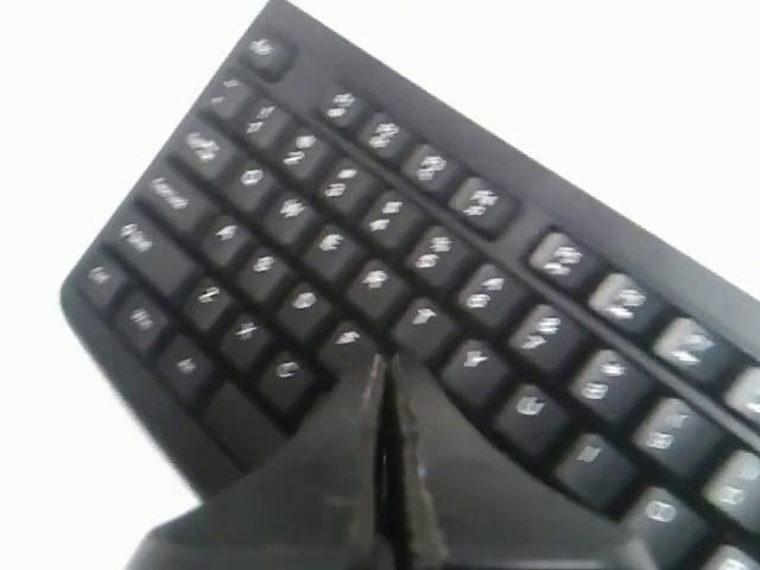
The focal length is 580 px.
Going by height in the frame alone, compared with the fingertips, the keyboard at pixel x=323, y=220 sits higher.
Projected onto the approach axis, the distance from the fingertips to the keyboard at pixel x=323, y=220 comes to 3 inches.
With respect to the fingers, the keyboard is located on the left.
